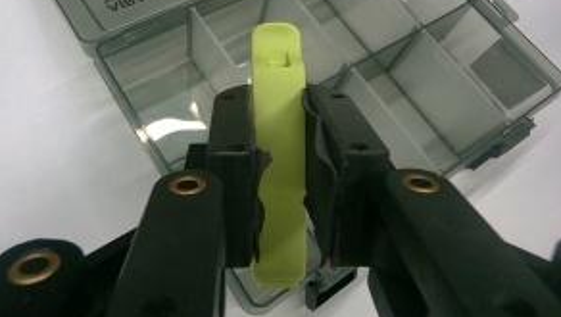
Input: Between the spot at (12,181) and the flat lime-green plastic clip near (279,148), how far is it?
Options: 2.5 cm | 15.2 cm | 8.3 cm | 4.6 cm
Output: 15.2 cm
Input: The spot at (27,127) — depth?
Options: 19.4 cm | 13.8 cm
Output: 19.4 cm
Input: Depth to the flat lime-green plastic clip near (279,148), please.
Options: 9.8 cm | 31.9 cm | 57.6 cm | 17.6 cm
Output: 9.8 cm
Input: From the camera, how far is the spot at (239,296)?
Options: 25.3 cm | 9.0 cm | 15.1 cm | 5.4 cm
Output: 15.1 cm
